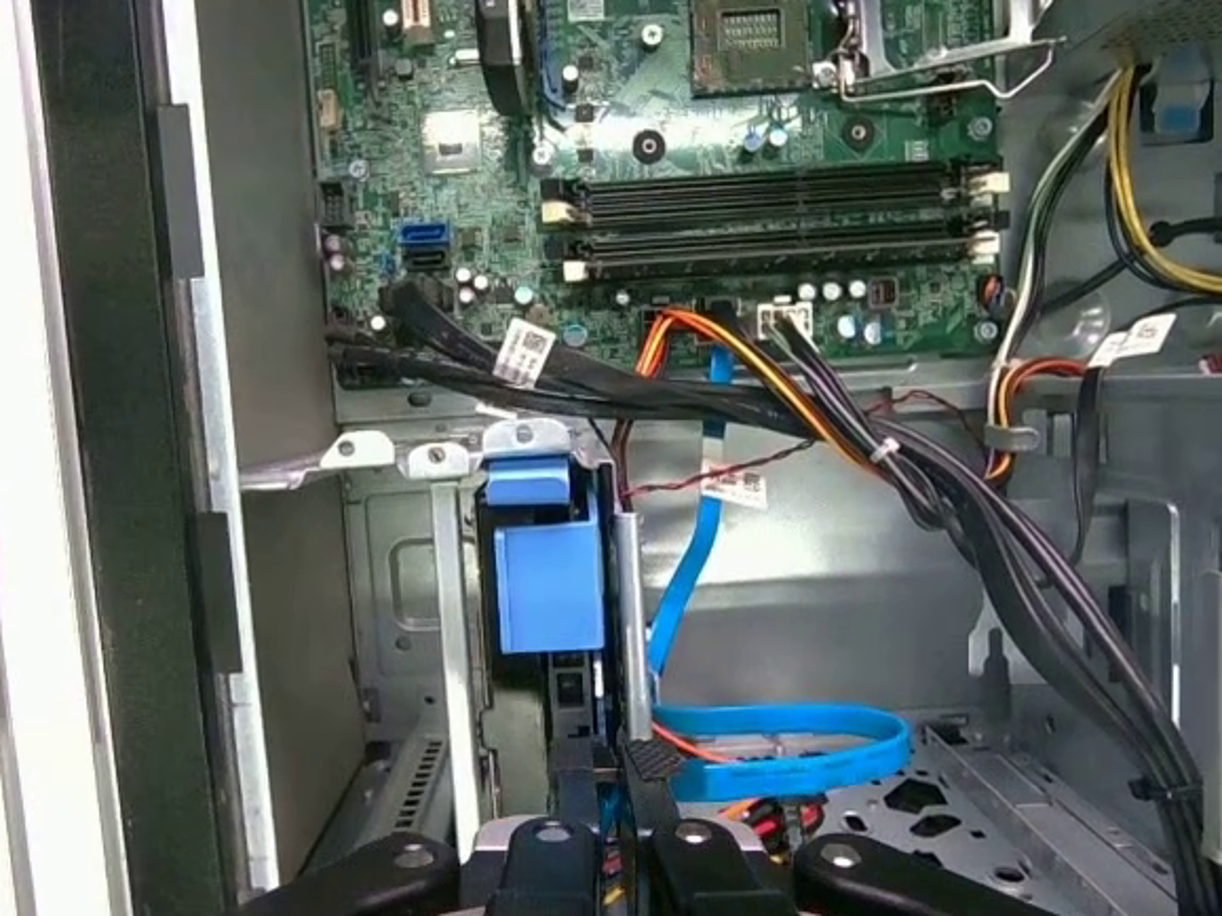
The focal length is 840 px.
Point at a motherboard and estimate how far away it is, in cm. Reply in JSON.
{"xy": [581, 136], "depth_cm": 30.4}
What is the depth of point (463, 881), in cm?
10.8
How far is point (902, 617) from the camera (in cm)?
33.3
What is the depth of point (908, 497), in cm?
25.4
